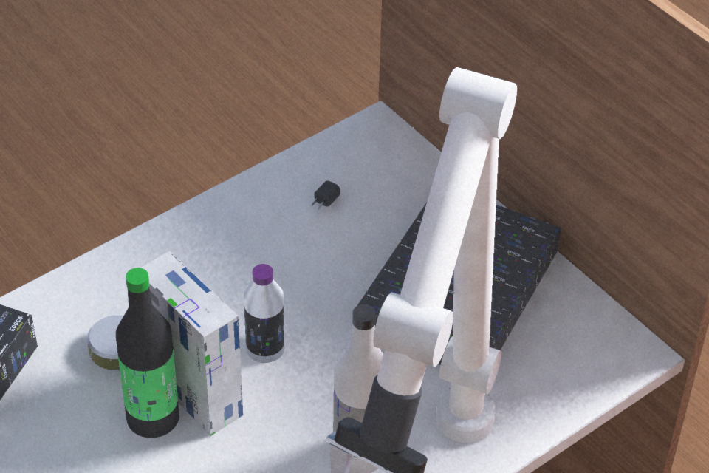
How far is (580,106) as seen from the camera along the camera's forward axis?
2.470m

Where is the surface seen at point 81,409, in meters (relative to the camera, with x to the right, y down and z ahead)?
(-0.394, 0.249, 2.454)

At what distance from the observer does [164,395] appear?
7.753 ft

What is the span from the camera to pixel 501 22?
8.319ft

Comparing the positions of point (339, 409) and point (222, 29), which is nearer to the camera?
point (339, 409)

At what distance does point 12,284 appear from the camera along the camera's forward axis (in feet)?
11.927

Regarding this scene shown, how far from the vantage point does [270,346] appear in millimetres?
2494

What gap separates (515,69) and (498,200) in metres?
0.284

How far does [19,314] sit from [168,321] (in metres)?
0.272

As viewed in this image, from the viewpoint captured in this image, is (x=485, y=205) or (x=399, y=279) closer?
(x=485, y=205)

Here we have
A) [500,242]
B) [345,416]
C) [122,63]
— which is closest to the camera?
[345,416]

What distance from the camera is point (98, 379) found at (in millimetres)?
2492

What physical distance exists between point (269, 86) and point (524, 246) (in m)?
1.590

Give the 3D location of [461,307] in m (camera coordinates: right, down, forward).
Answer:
(0.139, 0.092, 2.205)

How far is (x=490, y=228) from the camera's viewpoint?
207.2 centimetres

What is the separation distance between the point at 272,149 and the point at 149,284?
5.351 feet

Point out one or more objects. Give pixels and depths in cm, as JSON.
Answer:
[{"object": "charger", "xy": [326, 194], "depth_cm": 272.9}, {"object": "bottle", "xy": [264, 316], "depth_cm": 244.3}]

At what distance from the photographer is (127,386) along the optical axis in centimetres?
235.3
